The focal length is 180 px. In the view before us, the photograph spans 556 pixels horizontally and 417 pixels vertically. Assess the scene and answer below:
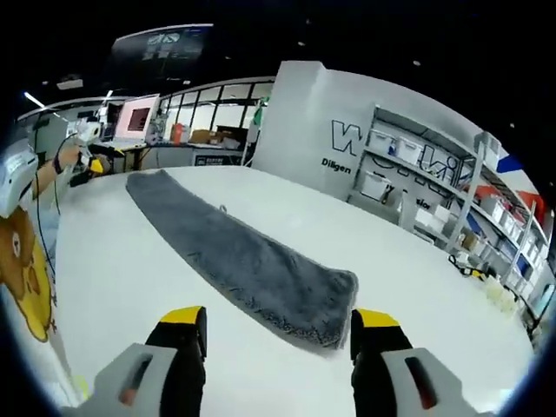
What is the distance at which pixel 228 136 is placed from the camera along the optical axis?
9.454 ft

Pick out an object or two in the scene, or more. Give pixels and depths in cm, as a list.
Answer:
- towel [252, 265]: 29.1 cm

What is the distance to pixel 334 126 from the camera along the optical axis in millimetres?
2331

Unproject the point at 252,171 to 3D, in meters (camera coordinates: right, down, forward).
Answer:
(-0.177, -0.331, 1.148)

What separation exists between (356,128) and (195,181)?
240.1 cm

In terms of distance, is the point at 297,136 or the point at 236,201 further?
the point at 297,136

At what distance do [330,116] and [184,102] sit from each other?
472.8cm

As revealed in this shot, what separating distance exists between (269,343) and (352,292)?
14.3cm

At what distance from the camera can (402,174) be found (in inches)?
79.79

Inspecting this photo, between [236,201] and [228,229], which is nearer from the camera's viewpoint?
[228,229]

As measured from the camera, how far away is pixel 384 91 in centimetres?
184.9

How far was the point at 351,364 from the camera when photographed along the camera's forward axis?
6.34 inches

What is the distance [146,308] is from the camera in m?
0.163

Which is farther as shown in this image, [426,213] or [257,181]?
[426,213]

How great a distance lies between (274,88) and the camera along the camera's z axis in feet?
8.247

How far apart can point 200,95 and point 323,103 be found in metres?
3.829

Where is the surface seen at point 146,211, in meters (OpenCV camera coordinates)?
(-0.314, -0.026, 0.348)

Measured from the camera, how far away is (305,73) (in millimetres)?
2237
